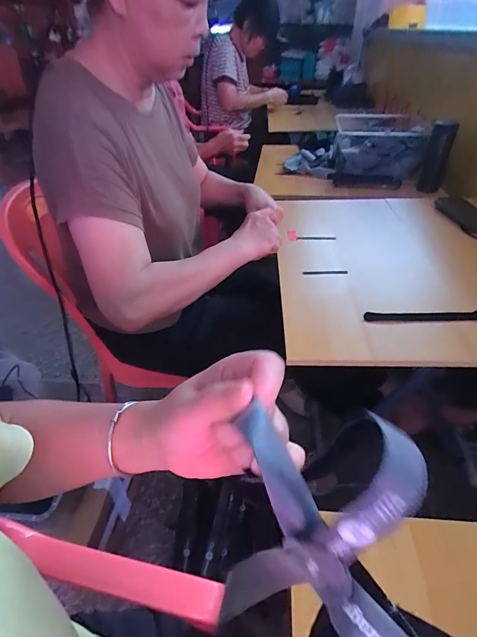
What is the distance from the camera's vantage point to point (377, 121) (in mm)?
1994

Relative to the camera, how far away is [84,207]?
53.0 centimetres

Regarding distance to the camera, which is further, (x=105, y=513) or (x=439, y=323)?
(x=105, y=513)

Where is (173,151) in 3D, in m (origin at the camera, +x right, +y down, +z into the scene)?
(-0.126, -0.324, 0.699)

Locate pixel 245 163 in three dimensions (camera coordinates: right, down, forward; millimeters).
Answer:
(50, -1080, 2518)

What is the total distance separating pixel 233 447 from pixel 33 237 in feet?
2.90

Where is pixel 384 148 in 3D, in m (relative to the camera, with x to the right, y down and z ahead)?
(0.545, -0.633, 1.340)

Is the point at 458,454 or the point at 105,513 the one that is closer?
the point at 105,513

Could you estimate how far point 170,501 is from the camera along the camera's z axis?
875 millimetres

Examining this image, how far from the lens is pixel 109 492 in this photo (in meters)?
0.78

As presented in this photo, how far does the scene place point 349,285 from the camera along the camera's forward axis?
667 mm

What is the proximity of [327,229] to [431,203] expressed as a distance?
0.34 metres

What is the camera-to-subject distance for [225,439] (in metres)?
0.20

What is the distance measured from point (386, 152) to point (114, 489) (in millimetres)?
1416

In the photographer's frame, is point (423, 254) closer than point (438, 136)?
Yes

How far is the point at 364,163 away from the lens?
1.36 m

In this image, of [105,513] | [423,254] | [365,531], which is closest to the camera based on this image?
[365,531]

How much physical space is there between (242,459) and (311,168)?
1.42 m

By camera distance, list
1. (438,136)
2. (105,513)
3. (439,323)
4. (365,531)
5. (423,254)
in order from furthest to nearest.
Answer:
1. (438,136)
2. (423,254)
3. (105,513)
4. (439,323)
5. (365,531)

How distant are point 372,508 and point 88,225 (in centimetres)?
50.0

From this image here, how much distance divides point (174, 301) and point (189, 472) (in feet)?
1.08

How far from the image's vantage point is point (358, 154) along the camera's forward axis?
4.428 feet

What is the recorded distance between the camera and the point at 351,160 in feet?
4.47
